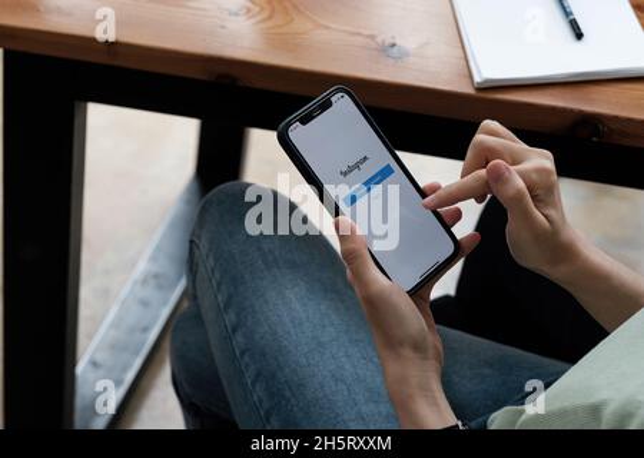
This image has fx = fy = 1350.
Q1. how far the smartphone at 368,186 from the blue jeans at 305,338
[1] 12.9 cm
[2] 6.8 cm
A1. [1]

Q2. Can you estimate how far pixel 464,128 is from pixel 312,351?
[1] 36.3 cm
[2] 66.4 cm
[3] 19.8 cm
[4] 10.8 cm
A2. [3]

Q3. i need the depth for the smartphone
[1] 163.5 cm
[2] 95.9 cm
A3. [2]

